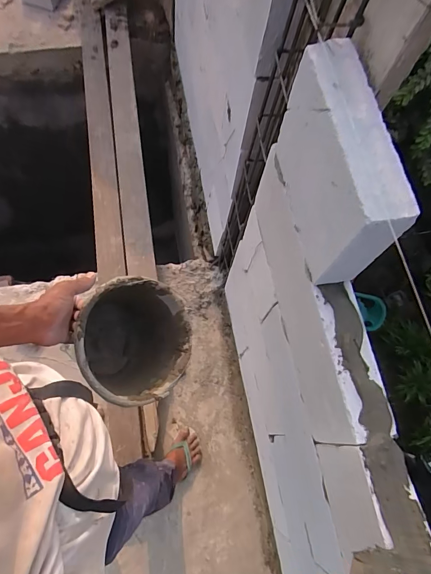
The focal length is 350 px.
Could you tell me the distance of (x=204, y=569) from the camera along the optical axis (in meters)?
1.10

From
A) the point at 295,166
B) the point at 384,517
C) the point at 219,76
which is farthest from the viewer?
the point at 219,76

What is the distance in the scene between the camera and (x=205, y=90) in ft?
4.99

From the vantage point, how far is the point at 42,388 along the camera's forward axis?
428 millimetres

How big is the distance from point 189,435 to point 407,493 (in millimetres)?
868

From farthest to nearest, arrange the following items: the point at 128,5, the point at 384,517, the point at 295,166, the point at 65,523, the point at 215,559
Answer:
the point at 128,5, the point at 215,559, the point at 295,166, the point at 384,517, the point at 65,523

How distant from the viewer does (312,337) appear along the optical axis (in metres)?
0.67

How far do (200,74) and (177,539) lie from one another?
1.79 m

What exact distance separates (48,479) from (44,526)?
0.04m

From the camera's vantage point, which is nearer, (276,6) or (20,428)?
(20,428)

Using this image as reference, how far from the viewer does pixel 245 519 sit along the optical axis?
1187mm

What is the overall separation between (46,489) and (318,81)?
0.63m

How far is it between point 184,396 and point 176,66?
1.85m

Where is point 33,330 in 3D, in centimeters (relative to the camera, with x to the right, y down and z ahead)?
(-26.7, 6.5, 49.5)

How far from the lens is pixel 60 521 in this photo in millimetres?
333

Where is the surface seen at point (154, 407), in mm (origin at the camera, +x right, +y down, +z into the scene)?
(-229, 456, 1264)

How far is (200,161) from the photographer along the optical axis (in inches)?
67.33

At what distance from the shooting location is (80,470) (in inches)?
14.82

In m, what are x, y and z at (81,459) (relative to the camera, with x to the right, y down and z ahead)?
(-0.158, 0.205, 0.386)

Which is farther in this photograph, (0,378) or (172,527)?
(172,527)

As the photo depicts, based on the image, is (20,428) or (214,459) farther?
(214,459)

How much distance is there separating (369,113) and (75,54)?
2.23 m

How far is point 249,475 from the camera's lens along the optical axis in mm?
1260
